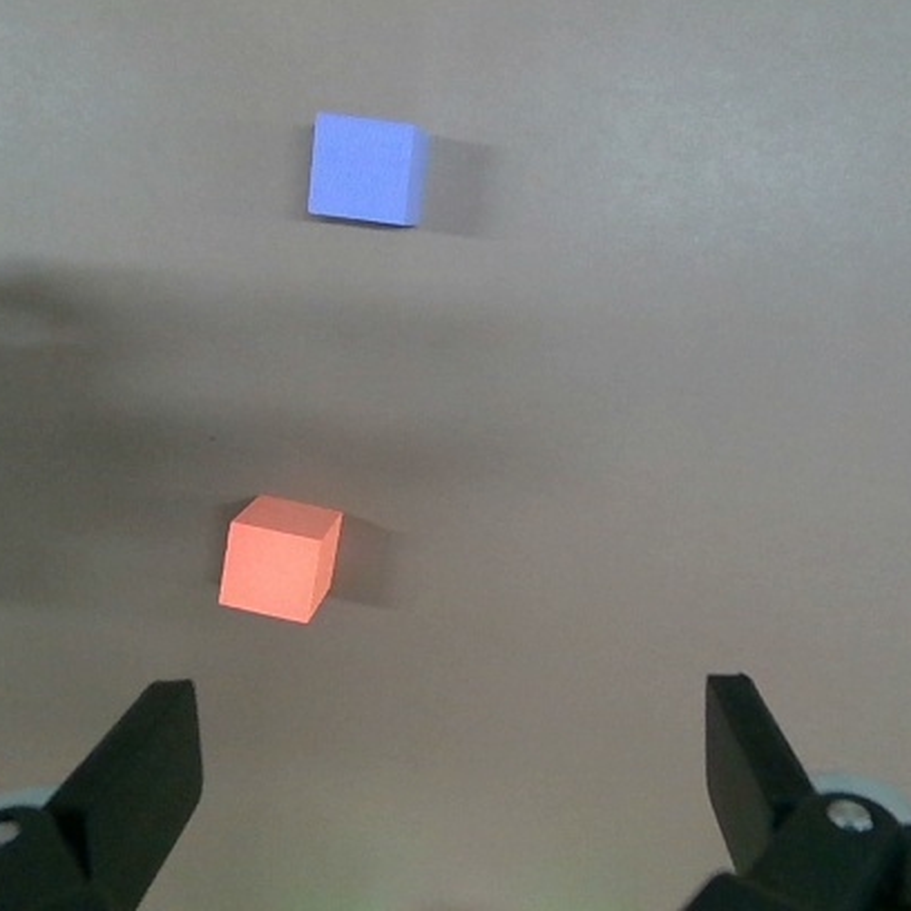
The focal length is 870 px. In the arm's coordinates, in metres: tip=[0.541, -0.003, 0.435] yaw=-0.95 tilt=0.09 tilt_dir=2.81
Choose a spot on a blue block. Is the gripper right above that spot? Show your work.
Blue block: at (367, 161)
Where the gripper would land: (534, 359)
Gap right in the image ~ -0.097 m
Gap up in the image ~ 0.128 m
Image right, in the arm's axes = (cos(yaw), sin(yaw)) = (cos(-0.95), sin(-0.95)) = (0.582, -0.813)
Image up, in the arm's axes = (-sin(yaw), cos(yaw)) = (0.813, 0.582)
Move = gap right * image right + gap up * image up = -0.097 * (0.582, -0.813) + 0.128 * (0.813, 0.582) = (0.048, 0.153) m
New position = tip + move = (0.541, -0.003) + (0.048, 0.153) = (0.589, 0.150) m
Length of the move = sqrt(0.048**2 + 0.153**2) = 0.160 m
Lined up (within 0.02 m)? 0.160 >= 0.02, so no
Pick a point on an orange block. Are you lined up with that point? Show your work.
Orange block: at (284, 541)
Where the gripper would land: (534, 359)
Gap right in the image ~ -0.164 m
Gap up in the image ~ -0.112 m
Image right, in the arm's axes = (cos(yaw), sin(yaw)) = (cos(-0.95), sin(-0.95)) = (0.582, -0.813)
Image up, in the arm's axes = (-sin(yaw), cos(yaw)) = (0.813, 0.582)
Move = gap right * image right + gap up * image up = -0.164 * (0.582, -0.813) + (-0.112) * (0.813, 0.582) = (-0.187, 0.068) m
New position = tip + move = (0.541, -0.003) + (-0.187, 0.068) = (0.354, 0.065) m
Length of the move = sqrt((-0.187)**2 + 0.068**2) = 0.199 m
Lined up (within 0.02 m)? 0.199 >= 0.02, so no
